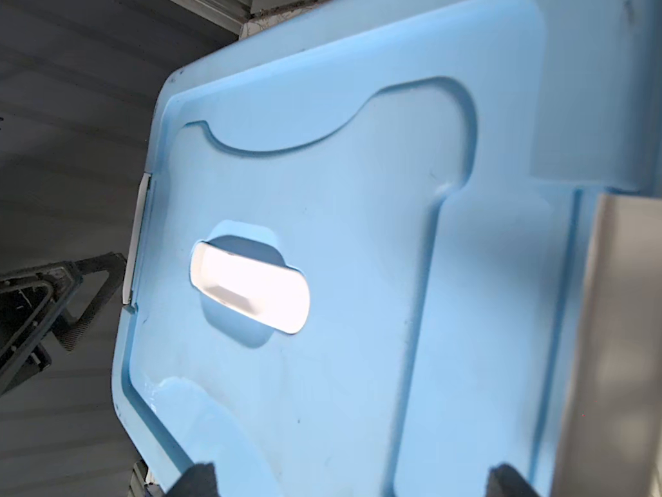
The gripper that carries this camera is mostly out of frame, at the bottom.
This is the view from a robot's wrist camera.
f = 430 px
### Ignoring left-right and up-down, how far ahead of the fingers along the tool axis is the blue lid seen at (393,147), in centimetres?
8.3 cm

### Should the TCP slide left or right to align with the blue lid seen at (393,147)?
right

